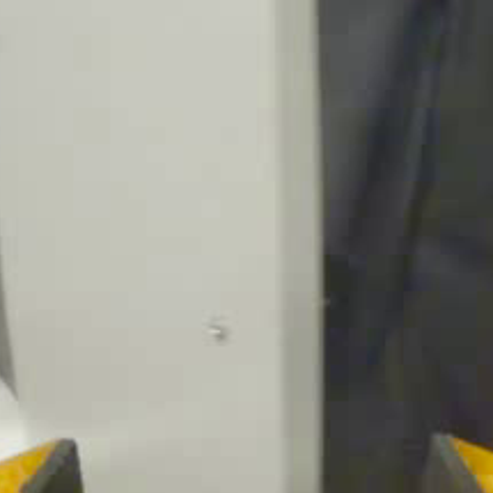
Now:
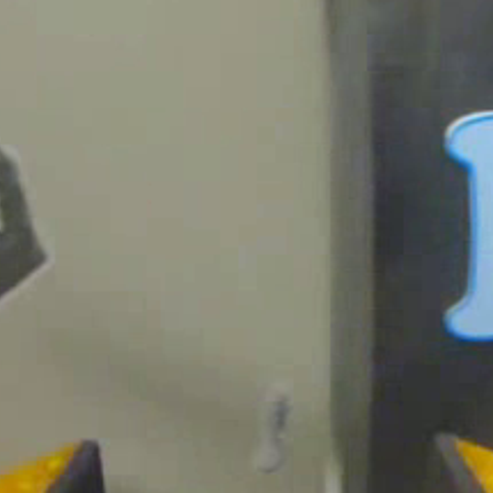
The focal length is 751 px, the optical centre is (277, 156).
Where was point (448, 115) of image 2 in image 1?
hidden
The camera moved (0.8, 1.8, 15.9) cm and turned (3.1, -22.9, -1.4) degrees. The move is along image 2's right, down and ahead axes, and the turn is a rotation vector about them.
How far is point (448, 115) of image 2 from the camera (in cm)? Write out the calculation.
Same point in image 1: hidden, so can't triangulate
Depth by eye ≈ 78.8 cm
